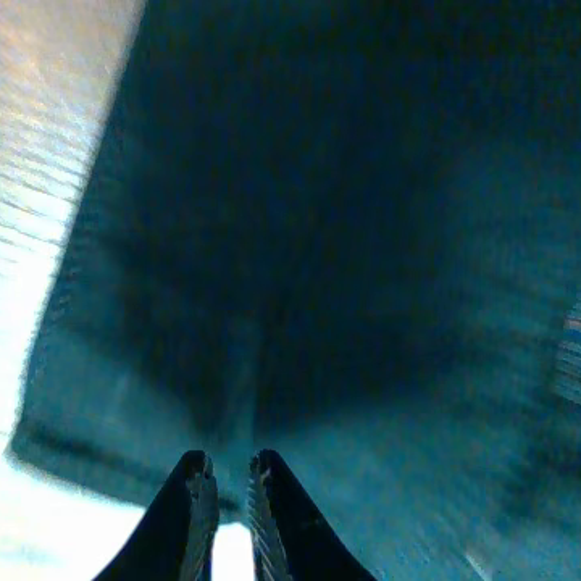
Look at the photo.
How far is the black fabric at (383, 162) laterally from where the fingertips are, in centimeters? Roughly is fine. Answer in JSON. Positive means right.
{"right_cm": 3}

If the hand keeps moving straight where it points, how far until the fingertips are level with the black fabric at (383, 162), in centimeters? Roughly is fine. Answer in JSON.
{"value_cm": 4}

